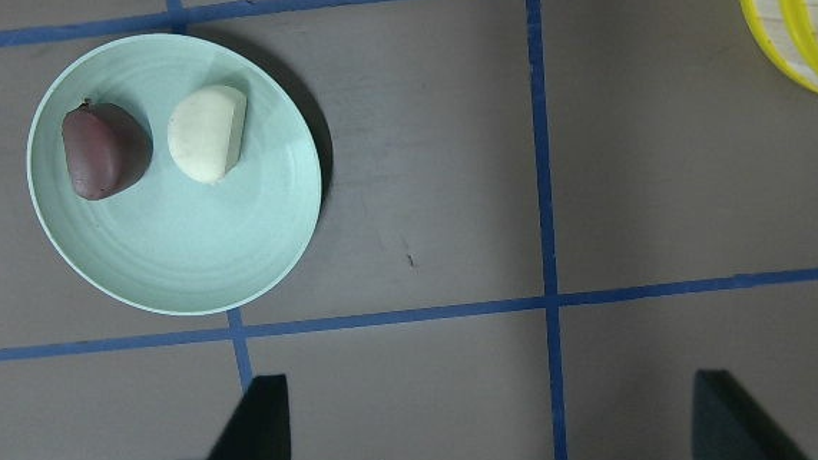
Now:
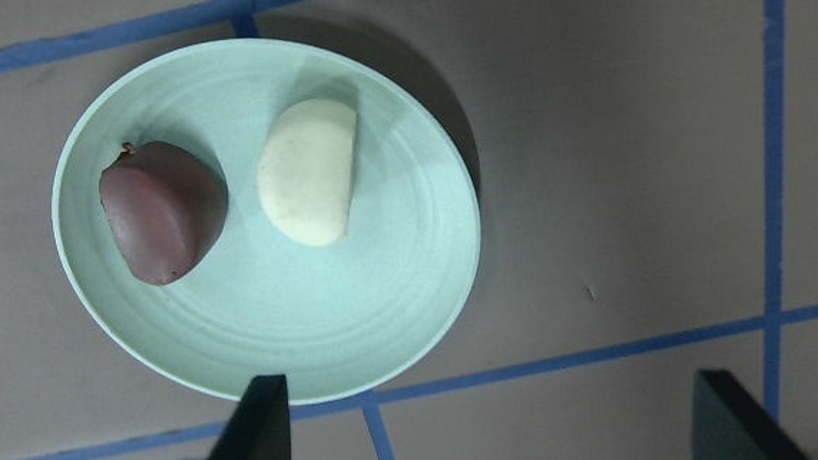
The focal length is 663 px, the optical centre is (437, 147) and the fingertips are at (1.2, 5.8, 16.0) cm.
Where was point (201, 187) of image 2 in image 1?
[132, 133]
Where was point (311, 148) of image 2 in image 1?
[205, 109]
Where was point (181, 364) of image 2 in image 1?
[99, 273]
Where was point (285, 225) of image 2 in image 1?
[182, 163]
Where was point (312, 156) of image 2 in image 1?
[205, 115]
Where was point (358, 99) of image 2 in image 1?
[249, 90]
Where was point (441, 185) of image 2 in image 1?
[301, 158]
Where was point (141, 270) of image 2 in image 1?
[80, 185]
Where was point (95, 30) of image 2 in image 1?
[81, 24]
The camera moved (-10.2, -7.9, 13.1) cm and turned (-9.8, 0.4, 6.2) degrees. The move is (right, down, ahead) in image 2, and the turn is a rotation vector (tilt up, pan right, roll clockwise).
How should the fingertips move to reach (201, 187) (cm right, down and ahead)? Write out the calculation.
In image 1: (132, 133)
Lens distortion: small
Corrected for the turn = (132, 133) rotated by (9.8, -0.4, -6.2) degrees = (116, 52)
Shift in y = 52 - 187 = -135 px
Pixels from centre = 52 - 147 = -95 px
Depth = (focal length * move down - pixels from centre * move ahead) / shift = (663 * (-7.9) - (-95) * 13.1) / (-135) = (-5237.7 - (-1244.5)) / (-135) = -3993.2 / (-135) = 29.6 cm
Right of the camera = (x - centre x) * depth / focal length = (201 - 437) * 29.6 / 663 = -10.5 cm
Down from the camera = (y - centre y) * depth / focal length = (187 - 147) * 29.6 / 663 = 1.8 cm
Offset = (right, down, depth) - fingertips = (-10.5, 1.8, 29.6) - (1.2, 5.8, 16.0) = (-11.7, -4.0, 13.6) cm
Would closing now pinch that exact spot? no
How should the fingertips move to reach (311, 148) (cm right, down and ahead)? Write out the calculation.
In image 1: (205, 109)
Lens distortion: small
Corrected for the turn = (205, 109) rotated by (9.8, -0.4, -6.2) degrees = (186, 19)
Shift in y = 19 - 148 = -129 px
Pixels from centre = 19 - 147 = -128 px
Depth = (focal length * move down - pixels from centre * move ahead) / shift = (663 * (-7.9) - (-128) * 13.1) / (-129) = (-5237.7 - (-1676.8)) / (-129) = -3560.9 / (-129) = 27.6 cm
Right of the camera = (x - centre x) * depth / focal length = (311 - 437) * 27.6 / 663 = -5.2 cm
Down from the camera = (y - centre y) * depth / focal length = (148 - 147) * 27.6 / 663 = 0.0 cm
Offset = (right, down, depth) - fingertips = (-5.2, 0.0, 27.6) - (1.2, 5.8, 16.0) = (-6.4, -5.8, 11.6) cm
Would closing now pinch that exact spot? no
